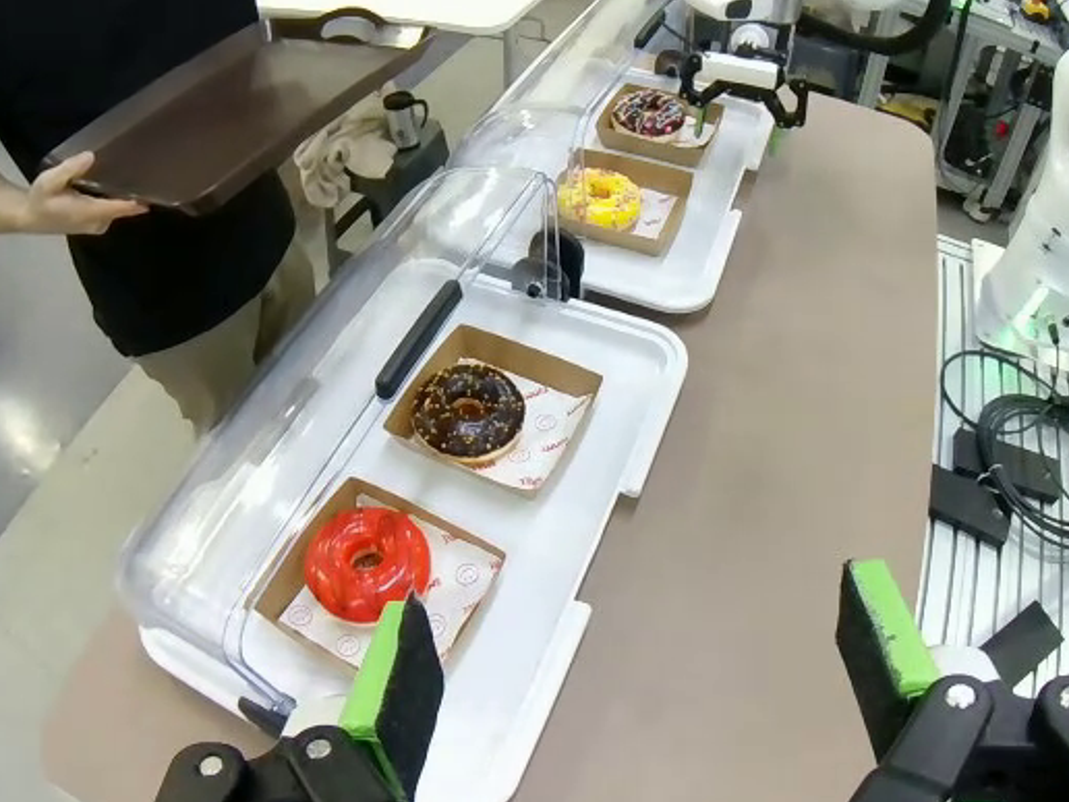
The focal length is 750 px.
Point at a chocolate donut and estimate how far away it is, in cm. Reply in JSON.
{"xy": [471, 405], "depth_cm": 61.4}
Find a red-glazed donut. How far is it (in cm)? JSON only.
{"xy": [369, 556], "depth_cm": 52.2}
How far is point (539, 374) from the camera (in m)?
0.652
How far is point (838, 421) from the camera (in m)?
0.656
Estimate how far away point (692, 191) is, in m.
0.849
